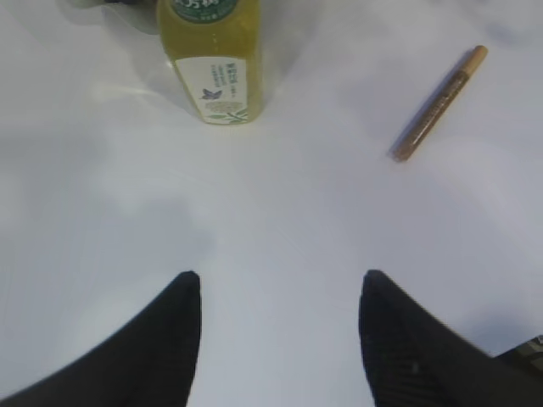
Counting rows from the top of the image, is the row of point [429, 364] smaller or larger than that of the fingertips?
larger
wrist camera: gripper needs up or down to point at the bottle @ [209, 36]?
up
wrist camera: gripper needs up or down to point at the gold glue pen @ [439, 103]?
up
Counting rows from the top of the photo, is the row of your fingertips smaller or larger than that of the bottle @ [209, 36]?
larger
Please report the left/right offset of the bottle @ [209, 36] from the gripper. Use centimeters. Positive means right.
-3.8
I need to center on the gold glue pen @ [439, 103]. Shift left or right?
right
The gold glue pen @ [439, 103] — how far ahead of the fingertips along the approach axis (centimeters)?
26.8
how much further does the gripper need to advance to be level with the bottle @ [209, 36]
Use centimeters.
15.0
